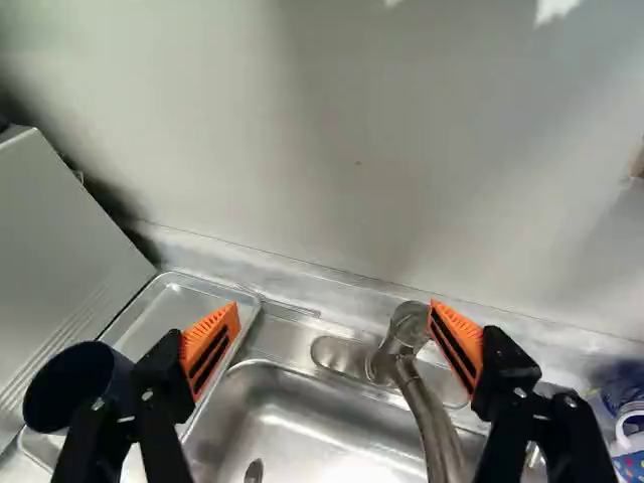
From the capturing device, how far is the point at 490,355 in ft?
0.374

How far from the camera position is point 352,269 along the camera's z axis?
0.413m

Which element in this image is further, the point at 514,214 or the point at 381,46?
the point at 514,214

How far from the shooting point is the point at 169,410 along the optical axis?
0.323 feet

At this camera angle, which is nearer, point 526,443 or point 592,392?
point 526,443

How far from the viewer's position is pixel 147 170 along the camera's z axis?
375mm

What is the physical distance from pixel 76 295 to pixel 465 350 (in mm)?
514

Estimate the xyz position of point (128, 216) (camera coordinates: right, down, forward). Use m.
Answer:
(-0.421, -0.072, 0.496)

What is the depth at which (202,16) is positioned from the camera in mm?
206

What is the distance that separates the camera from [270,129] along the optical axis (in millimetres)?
267

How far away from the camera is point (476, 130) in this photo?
0.695ft

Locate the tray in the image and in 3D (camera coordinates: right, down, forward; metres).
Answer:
(176,302), at (-0.314, 0.104, 0.487)

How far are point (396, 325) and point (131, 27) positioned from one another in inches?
16.29

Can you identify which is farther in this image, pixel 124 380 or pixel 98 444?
pixel 124 380

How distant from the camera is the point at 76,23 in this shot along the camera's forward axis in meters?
0.236

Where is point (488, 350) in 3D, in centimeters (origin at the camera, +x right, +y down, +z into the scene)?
(7.7, 4.8, 11.6)

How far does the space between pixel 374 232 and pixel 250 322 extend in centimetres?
27.9

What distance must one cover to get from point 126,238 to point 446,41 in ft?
1.708

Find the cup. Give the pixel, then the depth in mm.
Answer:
(70, 387), 267 mm
